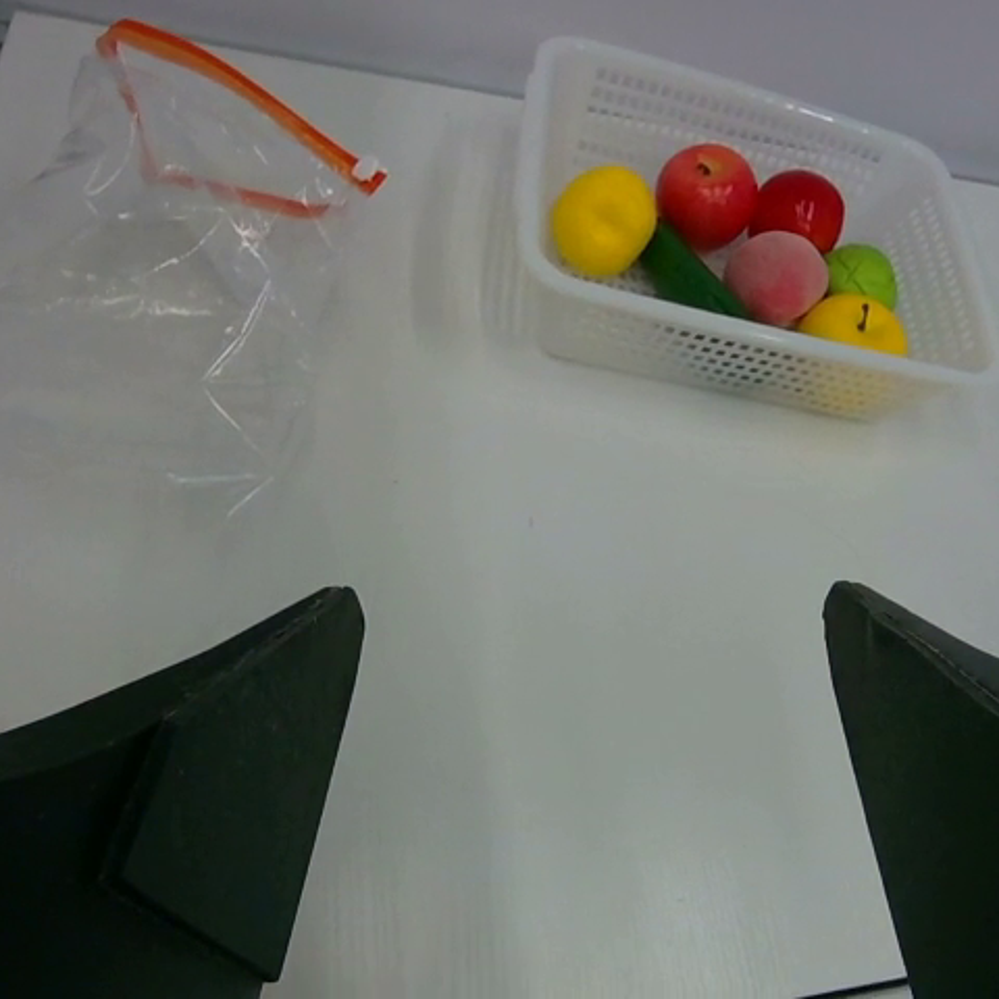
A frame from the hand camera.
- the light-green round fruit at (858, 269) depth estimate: 61.8 centimeters
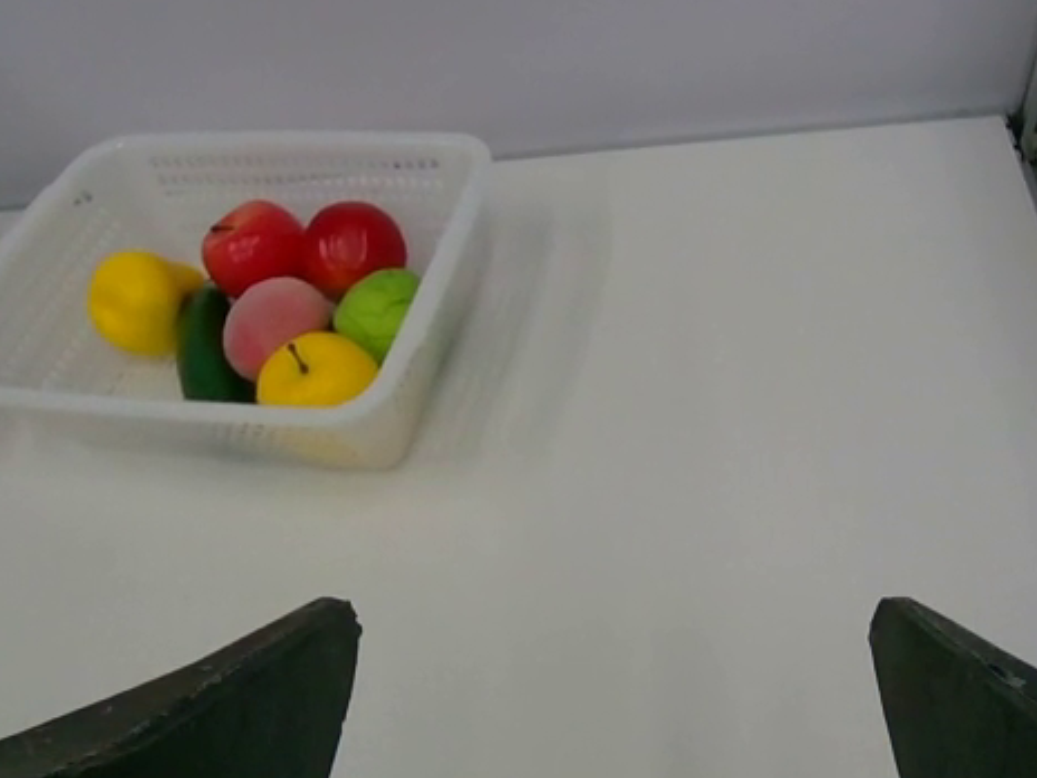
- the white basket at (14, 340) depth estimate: 61.6 centimeters
